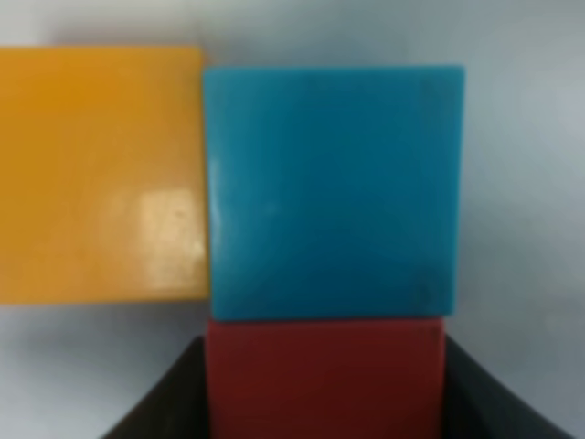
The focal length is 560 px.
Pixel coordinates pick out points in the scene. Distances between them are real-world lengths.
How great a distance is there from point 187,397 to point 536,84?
0.10m

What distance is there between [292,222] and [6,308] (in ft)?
0.25

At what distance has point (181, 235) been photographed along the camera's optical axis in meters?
0.10

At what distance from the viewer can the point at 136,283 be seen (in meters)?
0.10

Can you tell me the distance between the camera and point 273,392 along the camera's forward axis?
103 millimetres

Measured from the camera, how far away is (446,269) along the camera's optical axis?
0.10 meters

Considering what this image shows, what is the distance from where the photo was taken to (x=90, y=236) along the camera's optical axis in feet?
0.34

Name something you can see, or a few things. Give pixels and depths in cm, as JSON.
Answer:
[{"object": "orange cube", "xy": [101, 175], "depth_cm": 10.1}, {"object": "red cube", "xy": [324, 375], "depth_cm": 10.3}, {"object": "blue cube", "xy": [334, 183], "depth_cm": 9.7}]

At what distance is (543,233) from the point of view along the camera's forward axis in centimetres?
13.0

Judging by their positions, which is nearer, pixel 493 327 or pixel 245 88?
pixel 245 88

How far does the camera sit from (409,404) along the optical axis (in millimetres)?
104

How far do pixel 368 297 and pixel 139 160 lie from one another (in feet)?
0.16

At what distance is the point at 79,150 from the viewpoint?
100 millimetres

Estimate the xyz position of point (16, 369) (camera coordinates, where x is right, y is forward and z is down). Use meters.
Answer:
(-0.066, 0.134, 0.036)

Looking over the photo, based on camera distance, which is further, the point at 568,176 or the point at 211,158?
the point at 568,176

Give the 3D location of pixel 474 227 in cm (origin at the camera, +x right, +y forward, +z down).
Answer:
(4.2, 13.0, 0.2)

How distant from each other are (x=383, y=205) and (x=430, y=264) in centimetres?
1.4
